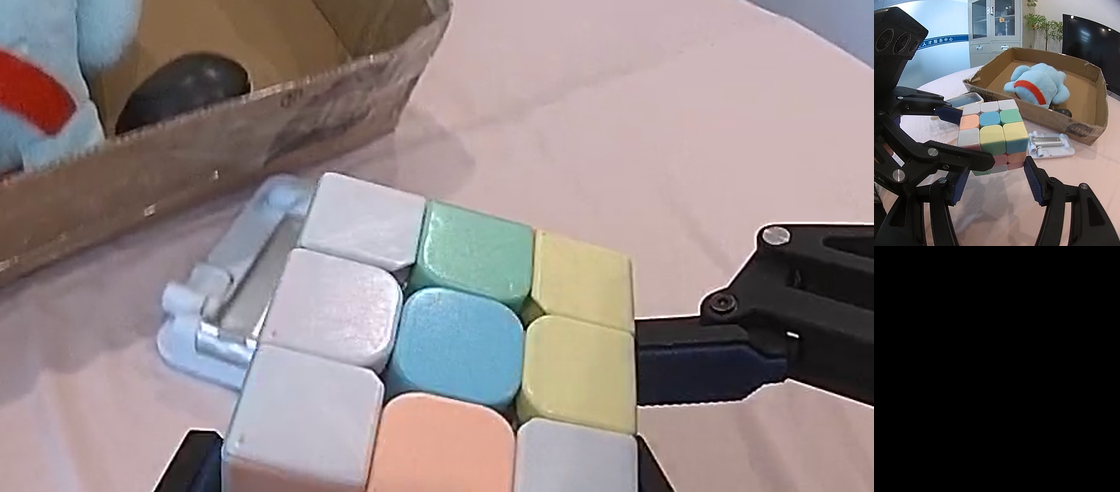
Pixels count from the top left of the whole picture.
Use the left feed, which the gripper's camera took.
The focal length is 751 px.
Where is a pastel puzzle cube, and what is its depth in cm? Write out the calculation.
Position in the image: (430, 404)
Endpoints: (247, 375), (635, 472)
Apparent size = sqrt((635 - 247)**2 + (472 - 375)**2) = 400 px
Real size ~ 5.4 cm
Distance = focal length * real size / apparent size = 751 * 5.4 / 400 = 10.1 cm
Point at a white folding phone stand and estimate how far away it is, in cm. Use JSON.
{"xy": [222, 293], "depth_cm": 26.1}
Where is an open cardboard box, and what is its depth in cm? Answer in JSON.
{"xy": [283, 147], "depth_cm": 30.7}
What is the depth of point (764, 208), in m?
0.387
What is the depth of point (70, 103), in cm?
25.6
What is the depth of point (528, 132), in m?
0.402
